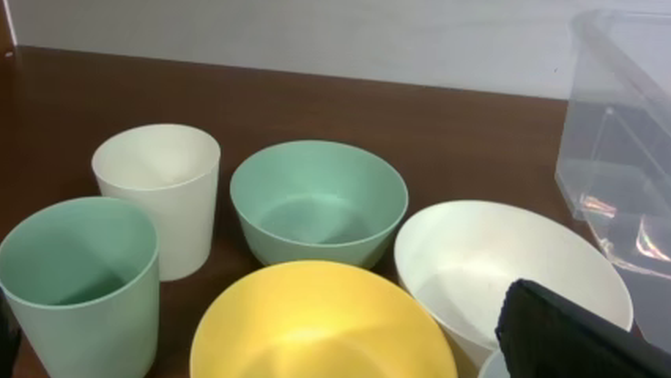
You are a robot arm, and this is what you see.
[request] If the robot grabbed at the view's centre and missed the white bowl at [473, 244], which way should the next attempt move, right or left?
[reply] right
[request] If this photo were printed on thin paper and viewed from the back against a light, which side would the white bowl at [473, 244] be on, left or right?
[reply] left
